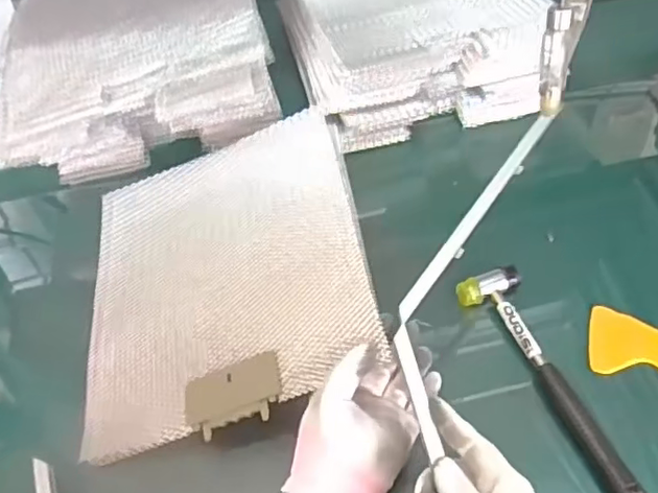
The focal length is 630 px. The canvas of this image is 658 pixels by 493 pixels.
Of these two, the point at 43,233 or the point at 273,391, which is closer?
the point at 273,391

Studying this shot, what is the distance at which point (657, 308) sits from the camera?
0.839 m

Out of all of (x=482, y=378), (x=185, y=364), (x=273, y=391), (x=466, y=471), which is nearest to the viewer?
(x=466, y=471)

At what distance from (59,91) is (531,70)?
1.734 ft

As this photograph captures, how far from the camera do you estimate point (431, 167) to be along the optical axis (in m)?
0.825

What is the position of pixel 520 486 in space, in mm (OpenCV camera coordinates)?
(131, 164, 421)

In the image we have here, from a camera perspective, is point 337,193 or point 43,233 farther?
point 43,233

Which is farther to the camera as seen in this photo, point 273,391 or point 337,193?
point 337,193

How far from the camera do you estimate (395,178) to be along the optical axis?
0.830 meters

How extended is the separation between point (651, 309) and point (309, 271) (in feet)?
1.780

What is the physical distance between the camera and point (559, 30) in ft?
0.942

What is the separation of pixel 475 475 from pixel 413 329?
124 millimetres

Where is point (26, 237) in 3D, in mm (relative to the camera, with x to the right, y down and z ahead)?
(-510, -14, 1099)

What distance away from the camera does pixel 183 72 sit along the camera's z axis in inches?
25.14

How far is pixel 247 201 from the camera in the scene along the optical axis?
655 mm

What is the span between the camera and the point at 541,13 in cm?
75.0

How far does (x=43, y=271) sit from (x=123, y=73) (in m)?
0.691

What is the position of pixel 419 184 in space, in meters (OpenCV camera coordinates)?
(0.120, -0.082, 0.836)

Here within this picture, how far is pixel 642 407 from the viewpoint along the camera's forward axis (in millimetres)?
847

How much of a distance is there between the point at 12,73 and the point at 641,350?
2.269 ft

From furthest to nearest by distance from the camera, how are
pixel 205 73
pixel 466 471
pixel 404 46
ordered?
1. pixel 404 46
2. pixel 205 73
3. pixel 466 471

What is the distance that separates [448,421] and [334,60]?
43.1 cm

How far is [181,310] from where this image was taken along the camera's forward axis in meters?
0.602
